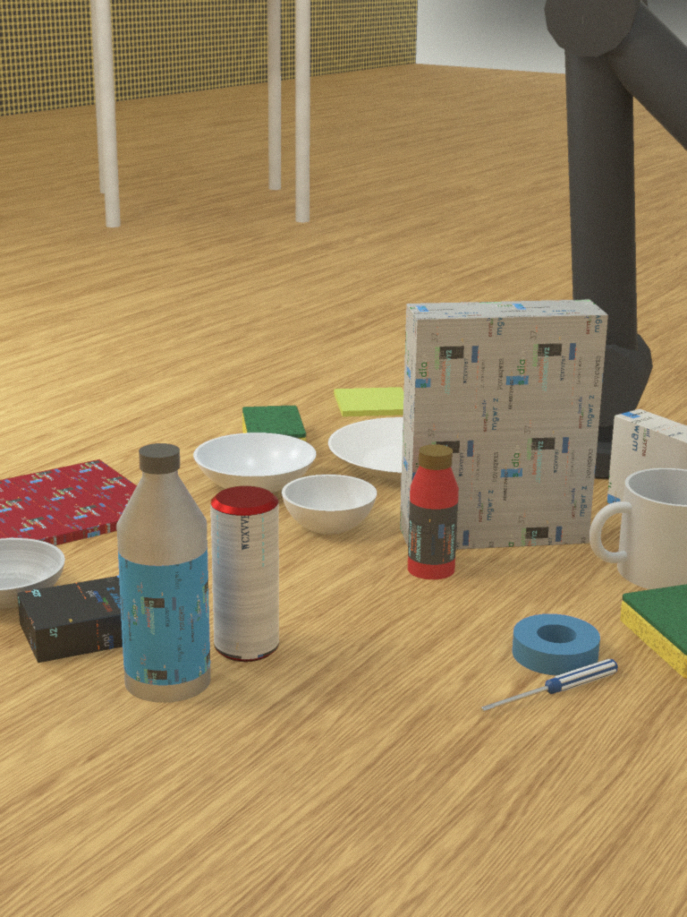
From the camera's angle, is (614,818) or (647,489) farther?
(647,489)

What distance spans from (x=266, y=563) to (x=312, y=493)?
31.3 centimetres

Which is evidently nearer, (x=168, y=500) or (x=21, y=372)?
(x=168, y=500)

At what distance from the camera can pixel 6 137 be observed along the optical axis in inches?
151.62

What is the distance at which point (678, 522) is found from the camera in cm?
120.0

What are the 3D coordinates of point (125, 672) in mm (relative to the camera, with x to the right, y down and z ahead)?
(-167, 164, 1052)

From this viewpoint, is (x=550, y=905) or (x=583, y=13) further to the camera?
(x=583, y=13)

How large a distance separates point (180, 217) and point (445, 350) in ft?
5.513

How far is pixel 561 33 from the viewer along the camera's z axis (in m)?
1.343

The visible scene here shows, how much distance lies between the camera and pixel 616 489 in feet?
4.597

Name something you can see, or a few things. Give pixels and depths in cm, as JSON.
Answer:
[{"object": "box", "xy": [507, 415], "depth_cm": 126.2}, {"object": "screwdriver", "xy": [565, 681], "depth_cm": 105.7}]

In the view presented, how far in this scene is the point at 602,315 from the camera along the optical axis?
48.81 inches

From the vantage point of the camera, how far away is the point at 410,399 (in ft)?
4.156

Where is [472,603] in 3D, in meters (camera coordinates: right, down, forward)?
(0.113, 0.127, 1.201)

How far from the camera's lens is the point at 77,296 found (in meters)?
2.187

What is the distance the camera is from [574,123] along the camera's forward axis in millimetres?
1388

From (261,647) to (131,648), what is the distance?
0.113m

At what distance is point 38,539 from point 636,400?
62.9cm
